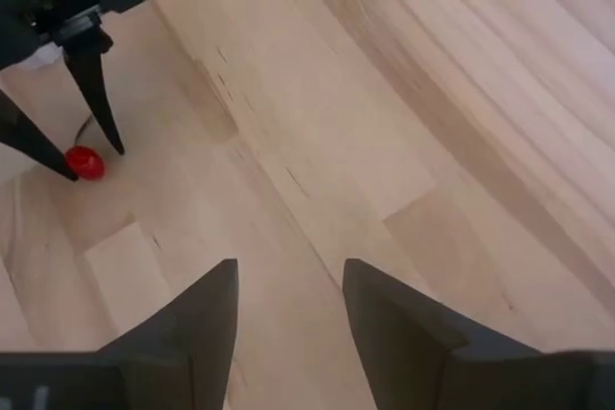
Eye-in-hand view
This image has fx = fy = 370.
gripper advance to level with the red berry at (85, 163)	14.8cm
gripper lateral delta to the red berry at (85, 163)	12.9cm to the left
